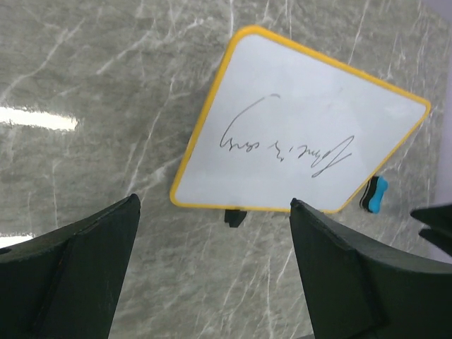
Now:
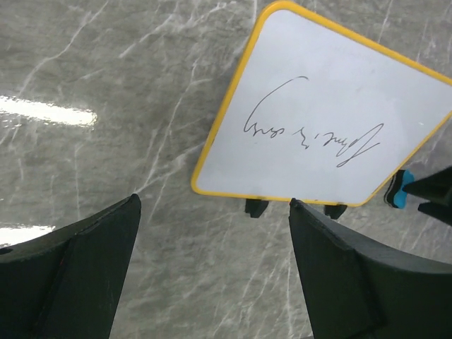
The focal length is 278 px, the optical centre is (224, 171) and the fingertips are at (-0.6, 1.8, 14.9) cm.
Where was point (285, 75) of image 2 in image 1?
[257, 94]
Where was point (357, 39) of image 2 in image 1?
[324, 61]
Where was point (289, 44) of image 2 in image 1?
[261, 66]
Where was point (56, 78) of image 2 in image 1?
[32, 95]
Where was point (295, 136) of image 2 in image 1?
[270, 150]
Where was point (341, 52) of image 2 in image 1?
[310, 72]
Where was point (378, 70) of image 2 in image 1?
[346, 88]
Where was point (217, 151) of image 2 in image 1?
[195, 164]
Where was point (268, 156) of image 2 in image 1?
[245, 169]
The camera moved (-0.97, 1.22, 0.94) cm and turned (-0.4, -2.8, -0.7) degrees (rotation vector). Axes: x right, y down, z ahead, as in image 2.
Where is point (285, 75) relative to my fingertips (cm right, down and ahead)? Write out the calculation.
In image 1: (257, 94)
Lens distortion: small
Without the rotation = (257, 94) rotated by (0.4, 2.8, 0.7) degrees = (272, 92)
Shift in y = 92 - 75 = 17 px
Pixels from centre = 92 - 171 = -79 px
Depth = (focal length * move down - pixels from centre * move ahead) / shift = (278 * 1.22 - (-79) * 0.94) / 17 = (339.16 - (-74.26)) / 17 = 413.42 / 17 = 24.3 cm
Right of the camera = (x - centre x) * depth / focal length = (285 - 224) * 24.3 / 278 = 5.3 cm
Down from the camera = (y - centre y) * depth / focal length = (75 - 171) * 24.3 / 278 = -8.4 cm
From the fingertips = (right, down, depth) - fingertips = (5.3, -8.4, 24.3) - (-0.6, 1.8, 14.9) = (5.9, -10.2, 9.4) cm
Between the fingers? no
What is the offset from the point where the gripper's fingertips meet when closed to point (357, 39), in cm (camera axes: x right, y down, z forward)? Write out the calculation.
In image 1: (324, 61)
Lens distortion: small
Without the rotation = (324, 61) rotated by (0.4, 2.8, 0.7) degrees = (341, 58)
Shift in y = 58 - 39 = 19 px
Pixels from centre = 58 - 171 = -113 px
Depth = (focal length * move down - pixels from centre * move ahead) / shift = (278 * 1.22 - (-113) * 0.94) / 19 = (339.16 - (-106.22)) / 19 = 445.38 / 19 = 23.4 cm
Right of the camera = (x - centre x) * depth / focal length = (357 - 224) * 23.4 / 278 = 11.2 cm
Down from the camera = (y - centre y) * depth / focal length = (39 - 171) * 23.4 / 278 = -11.1 cm
From the fingertips = (right, down, depth) - fingertips = (11.2, -11.1, 23.4) - (-0.6, 1.8, 14.9) = (11.8, -12.9, 8.5) cm
Between the fingers? no
